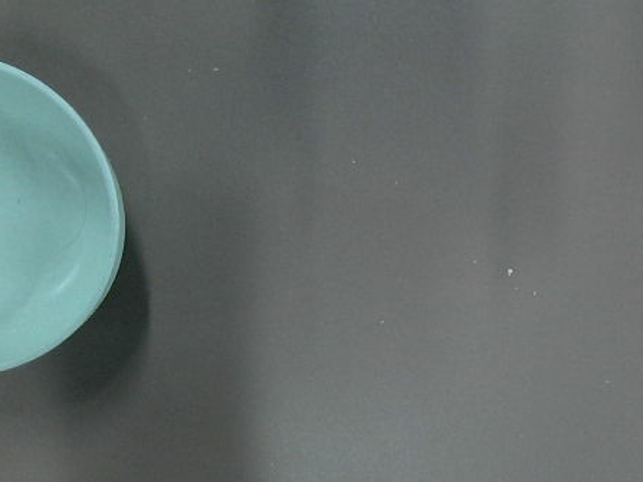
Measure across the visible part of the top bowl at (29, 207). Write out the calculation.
Real size ≈ 12.0 cm
Edges: (30, 76), (30, 358)
Size in pixels = 358 − 76 = 282 px
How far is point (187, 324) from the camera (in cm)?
34.7
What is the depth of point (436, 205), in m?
0.352
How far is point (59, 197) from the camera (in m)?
0.333
